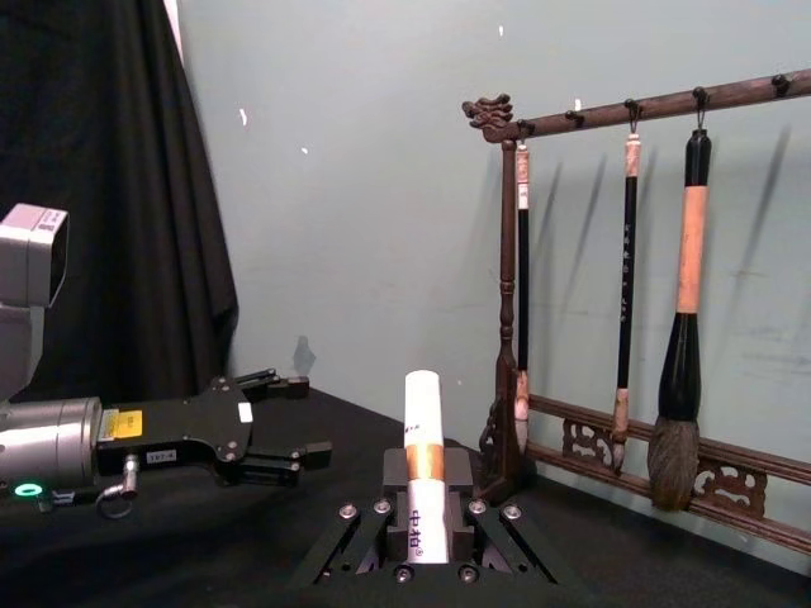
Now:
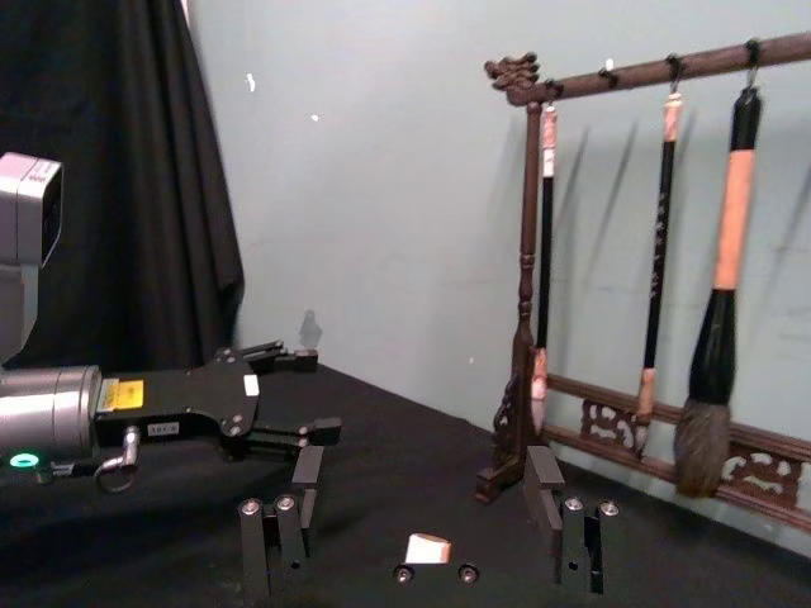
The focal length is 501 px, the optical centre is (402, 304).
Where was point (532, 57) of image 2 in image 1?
[506, 98]
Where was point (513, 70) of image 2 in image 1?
[489, 110]
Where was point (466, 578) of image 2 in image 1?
on the gripper
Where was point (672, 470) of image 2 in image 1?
[648, 485]
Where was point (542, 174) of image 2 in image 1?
[518, 206]
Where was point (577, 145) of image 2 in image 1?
[551, 178]
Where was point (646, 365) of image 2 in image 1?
[620, 385]
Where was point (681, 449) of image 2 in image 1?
[654, 464]
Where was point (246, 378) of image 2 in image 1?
[240, 405]
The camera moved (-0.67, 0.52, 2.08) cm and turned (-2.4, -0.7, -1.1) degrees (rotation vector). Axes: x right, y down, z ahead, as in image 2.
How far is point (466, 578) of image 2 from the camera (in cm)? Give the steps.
Same point in image 1: it moves with the camera, so can't triangulate
Depth by eye ≈ 10.3 cm
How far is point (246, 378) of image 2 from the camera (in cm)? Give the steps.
Same point in image 1: (240, 405)
Lens distortion: small
With the camera's turn undone = (240, 405) rotated by (2.4, 0.7, 1.1) degrees = (246, 380)
Shift in y = 380 − 378 = 2 px, too small to triangulate
Depth by eye ≈ 34.0 cm
